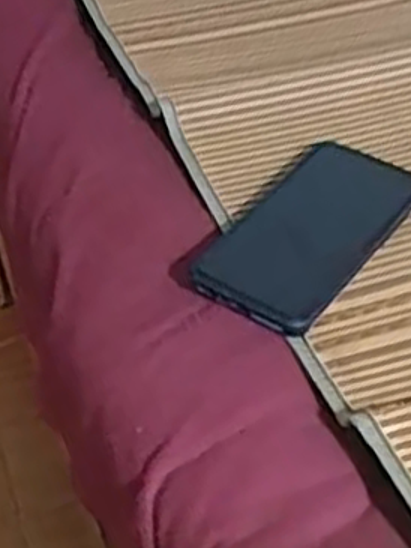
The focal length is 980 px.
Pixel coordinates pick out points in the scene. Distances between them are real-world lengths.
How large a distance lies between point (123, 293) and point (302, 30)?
30.1 cm

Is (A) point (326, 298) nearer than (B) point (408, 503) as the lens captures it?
No

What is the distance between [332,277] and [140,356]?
11.9 centimetres

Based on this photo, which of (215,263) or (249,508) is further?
(215,263)

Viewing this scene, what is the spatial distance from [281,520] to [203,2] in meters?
0.47

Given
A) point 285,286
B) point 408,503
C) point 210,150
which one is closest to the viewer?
point 408,503

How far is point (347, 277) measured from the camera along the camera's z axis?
1.894 ft

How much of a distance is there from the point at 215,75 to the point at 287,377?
0.29m

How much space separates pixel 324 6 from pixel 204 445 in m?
0.42

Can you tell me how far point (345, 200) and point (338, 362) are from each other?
4.64 inches

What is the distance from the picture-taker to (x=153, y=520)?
50.3 cm

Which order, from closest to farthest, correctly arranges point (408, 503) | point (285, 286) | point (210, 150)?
1. point (408, 503)
2. point (285, 286)
3. point (210, 150)

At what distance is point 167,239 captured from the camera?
2.008 ft

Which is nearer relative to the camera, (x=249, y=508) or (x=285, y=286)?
(x=249, y=508)

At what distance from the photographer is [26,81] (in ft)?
2.52

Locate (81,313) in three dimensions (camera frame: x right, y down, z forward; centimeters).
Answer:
(-7.5, 2.4, 59.1)

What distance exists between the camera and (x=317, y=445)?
0.51 metres

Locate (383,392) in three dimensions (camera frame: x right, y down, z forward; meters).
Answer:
(0.094, 0.063, 0.530)

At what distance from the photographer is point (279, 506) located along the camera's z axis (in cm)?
48.8

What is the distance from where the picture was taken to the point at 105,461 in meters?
0.55

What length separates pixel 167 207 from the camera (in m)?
0.63

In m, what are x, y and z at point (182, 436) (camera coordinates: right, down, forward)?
(-0.012, 0.086, 0.518)

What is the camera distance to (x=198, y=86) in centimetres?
72.2
